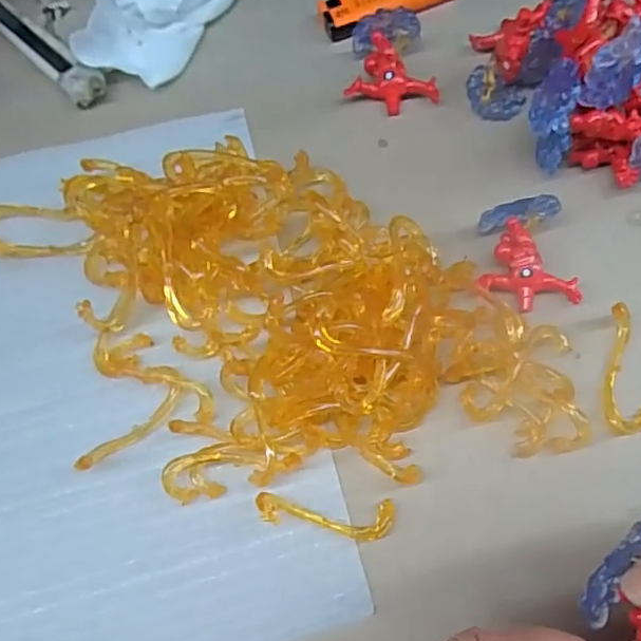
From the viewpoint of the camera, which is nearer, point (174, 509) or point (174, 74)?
point (174, 509)

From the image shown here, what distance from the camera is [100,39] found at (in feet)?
1.211

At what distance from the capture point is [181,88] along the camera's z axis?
15.31 inches

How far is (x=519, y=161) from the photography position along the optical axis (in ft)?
1.048

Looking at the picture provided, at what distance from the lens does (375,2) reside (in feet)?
1.206

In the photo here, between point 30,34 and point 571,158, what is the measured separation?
31.6cm

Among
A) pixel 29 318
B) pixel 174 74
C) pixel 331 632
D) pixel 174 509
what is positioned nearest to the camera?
pixel 331 632

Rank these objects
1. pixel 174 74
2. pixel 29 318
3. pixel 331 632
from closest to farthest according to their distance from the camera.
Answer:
pixel 331 632 < pixel 29 318 < pixel 174 74

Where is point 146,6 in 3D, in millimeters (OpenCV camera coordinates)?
(-95, -173, 377)

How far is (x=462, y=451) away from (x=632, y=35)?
19.2cm

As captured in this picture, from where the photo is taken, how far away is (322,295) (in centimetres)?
27.5

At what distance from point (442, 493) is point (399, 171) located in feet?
0.567

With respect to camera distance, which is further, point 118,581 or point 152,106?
point 152,106

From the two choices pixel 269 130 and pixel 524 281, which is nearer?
pixel 524 281

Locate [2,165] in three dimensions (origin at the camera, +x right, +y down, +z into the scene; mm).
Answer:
(-171, -82, 367)

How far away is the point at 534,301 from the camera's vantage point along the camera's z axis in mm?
284

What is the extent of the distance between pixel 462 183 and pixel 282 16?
0.169 metres

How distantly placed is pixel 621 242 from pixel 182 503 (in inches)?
9.56

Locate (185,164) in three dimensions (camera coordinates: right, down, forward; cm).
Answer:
(-6.1, -7.1, 30.2)

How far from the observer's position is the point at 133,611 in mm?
254

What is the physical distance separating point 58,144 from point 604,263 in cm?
30.2

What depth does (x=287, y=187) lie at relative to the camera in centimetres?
30.8

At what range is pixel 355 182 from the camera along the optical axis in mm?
327
